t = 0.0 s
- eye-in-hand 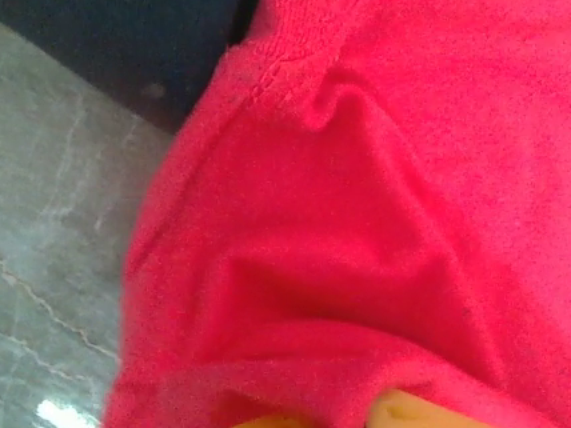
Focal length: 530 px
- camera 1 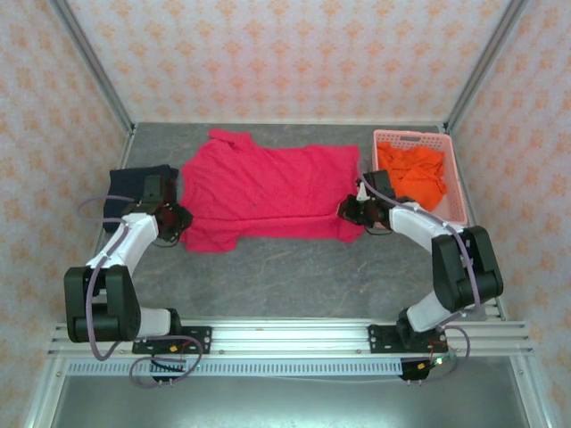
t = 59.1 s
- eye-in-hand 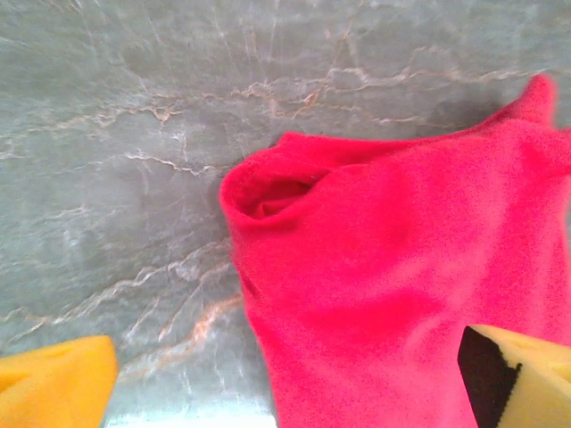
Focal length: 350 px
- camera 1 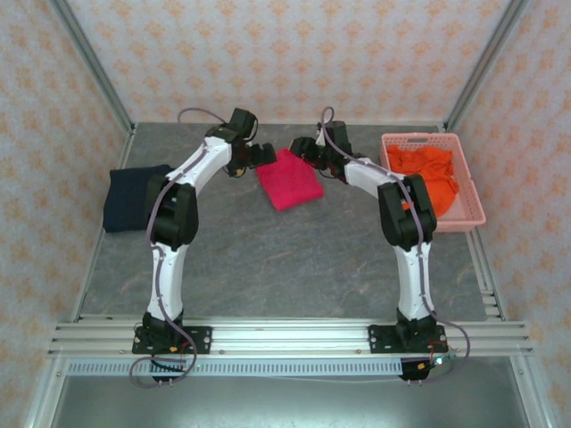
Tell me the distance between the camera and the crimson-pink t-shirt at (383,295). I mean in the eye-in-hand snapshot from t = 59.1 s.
I'd estimate 14.3 cm.
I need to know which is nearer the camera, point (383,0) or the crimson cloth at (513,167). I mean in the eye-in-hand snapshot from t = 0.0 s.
Point (383,0) is closer to the camera.
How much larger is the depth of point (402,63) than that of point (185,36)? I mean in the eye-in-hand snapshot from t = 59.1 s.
3.3 cm more distance.
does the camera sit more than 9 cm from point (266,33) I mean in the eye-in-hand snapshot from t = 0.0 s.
Yes
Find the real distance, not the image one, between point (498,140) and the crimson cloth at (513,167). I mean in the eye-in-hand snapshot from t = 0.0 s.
Somewhere around 1.0 cm.
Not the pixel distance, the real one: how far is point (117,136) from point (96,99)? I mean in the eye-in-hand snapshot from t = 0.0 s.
approx 1.0 cm
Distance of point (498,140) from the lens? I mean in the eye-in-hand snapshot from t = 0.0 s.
Point (498,140) sits about 15.5 cm away.
